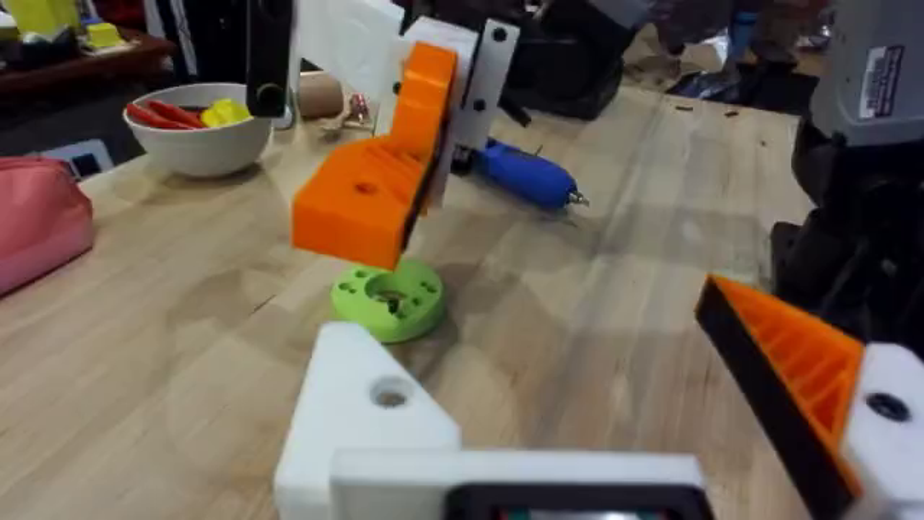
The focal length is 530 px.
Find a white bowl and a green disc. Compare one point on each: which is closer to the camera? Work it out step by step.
White bowl: at (210, 152), depth ≈ 54.7 cm
Green disc: at (390, 301), depth ≈ 39.8 cm
Comparison: 39.8 < 54.7
Answer: green disc
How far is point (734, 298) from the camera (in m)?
0.201
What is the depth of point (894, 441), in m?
0.126
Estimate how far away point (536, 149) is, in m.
0.689
